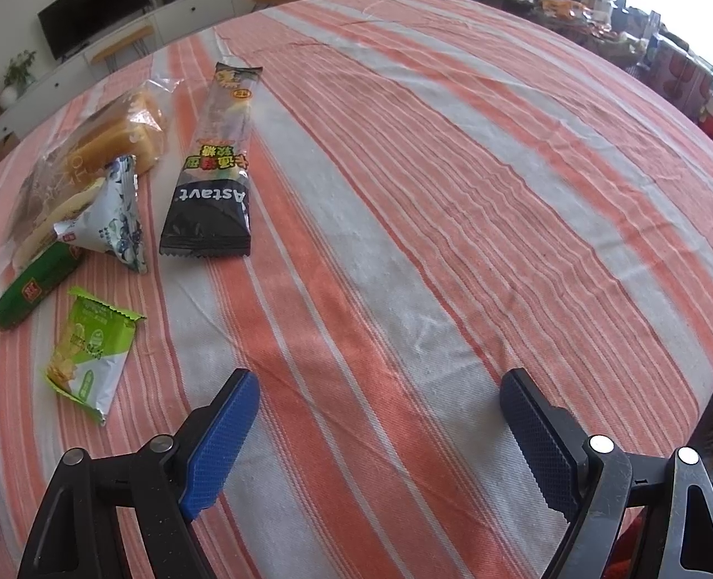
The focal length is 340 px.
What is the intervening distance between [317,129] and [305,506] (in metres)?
0.20

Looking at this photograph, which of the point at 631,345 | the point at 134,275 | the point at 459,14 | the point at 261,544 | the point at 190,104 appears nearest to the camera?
the point at 261,544

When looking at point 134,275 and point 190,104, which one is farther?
point 190,104

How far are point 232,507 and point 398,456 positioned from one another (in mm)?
63

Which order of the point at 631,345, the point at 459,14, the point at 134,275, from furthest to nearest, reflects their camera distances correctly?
the point at 459,14, the point at 134,275, the point at 631,345

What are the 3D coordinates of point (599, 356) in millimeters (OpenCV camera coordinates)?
(99, 28, 113)

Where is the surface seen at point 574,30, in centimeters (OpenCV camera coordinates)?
(38.1, -46.0, 38.2)

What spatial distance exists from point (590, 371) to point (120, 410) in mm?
197

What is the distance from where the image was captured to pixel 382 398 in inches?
4.55

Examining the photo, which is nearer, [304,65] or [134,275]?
[134,275]

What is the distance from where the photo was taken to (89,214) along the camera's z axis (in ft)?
0.42

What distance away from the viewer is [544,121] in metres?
0.19

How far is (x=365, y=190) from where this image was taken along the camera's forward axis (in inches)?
6.55

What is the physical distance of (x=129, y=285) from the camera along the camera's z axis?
0.15 m

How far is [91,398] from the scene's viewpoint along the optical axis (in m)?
0.11

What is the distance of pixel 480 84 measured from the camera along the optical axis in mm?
223

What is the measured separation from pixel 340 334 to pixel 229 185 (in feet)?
0.32

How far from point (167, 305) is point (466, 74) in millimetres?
271

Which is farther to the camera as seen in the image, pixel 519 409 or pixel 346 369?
pixel 346 369

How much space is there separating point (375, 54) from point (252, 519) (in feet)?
1.12

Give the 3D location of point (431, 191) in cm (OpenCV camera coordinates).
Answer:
(3.7, -4.9, 16.4)

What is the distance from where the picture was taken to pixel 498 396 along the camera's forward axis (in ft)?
0.37

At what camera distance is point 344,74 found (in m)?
0.24
